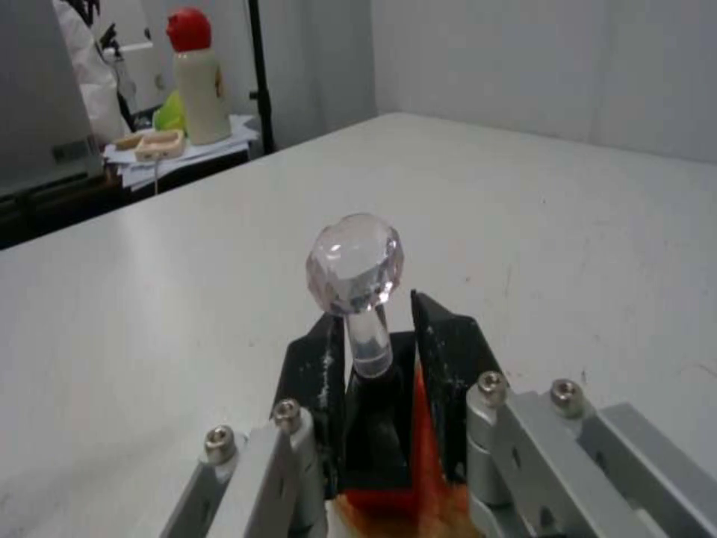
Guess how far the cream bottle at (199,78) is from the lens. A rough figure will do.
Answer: 62 cm
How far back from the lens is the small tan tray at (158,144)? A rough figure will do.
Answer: 62 cm
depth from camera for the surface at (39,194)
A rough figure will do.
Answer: 54 cm
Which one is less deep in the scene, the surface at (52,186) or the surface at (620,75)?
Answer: The surface at (620,75)
